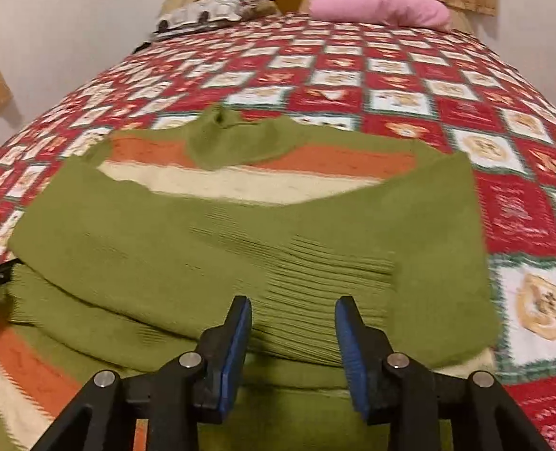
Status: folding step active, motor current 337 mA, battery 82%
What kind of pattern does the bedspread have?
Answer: A floral patchwork of squares
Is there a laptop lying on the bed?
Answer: No, there is no laptop on the bed.
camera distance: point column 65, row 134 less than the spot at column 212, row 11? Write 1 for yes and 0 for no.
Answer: 1
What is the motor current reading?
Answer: 337 mA
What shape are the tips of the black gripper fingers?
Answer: They are tapered, narrowing toward the ends.
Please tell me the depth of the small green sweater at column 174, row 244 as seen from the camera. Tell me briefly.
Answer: Around 18.4 cm.
